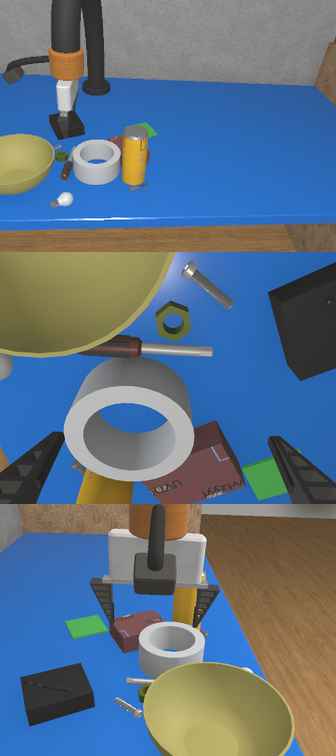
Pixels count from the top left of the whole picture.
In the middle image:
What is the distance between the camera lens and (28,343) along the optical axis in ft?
0.538

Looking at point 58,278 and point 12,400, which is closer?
point 58,278

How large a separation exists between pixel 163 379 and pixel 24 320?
0.107m

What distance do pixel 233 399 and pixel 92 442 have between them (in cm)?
13.8

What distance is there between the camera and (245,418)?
0.895ft

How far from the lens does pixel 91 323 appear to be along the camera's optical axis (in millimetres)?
171

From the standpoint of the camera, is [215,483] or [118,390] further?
[215,483]

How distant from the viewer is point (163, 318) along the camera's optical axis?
0.202 metres

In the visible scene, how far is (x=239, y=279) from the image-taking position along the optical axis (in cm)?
20.1

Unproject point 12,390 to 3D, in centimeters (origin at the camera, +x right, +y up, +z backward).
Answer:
(-14.7, -1.2, -25.2)

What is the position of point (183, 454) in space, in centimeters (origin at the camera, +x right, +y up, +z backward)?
(1.3, -6.7, -23.1)

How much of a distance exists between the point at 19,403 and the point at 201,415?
17.9 centimetres

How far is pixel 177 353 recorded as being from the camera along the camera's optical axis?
21.8cm

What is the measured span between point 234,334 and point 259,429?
0.114 metres

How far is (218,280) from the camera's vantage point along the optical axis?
0.201 meters

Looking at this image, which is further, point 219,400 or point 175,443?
point 219,400

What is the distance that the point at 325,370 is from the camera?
0.689 ft
